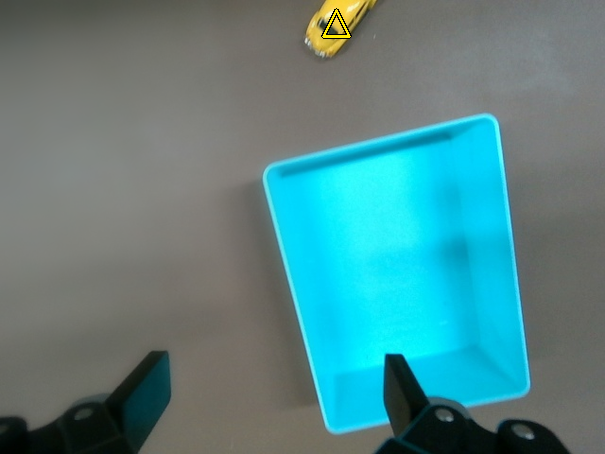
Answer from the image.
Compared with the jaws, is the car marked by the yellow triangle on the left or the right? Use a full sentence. Relative to the gripper, the car marked by the yellow triangle is on the right.
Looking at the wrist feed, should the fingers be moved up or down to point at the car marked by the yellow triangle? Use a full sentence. For pointing at the car marked by the yellow triangle, the required shift in the wrist image is up.
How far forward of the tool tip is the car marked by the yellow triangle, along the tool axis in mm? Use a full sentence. The remaining forward travel before the fingers are even with the car marked by the yellow triangle is 284 millimeters.
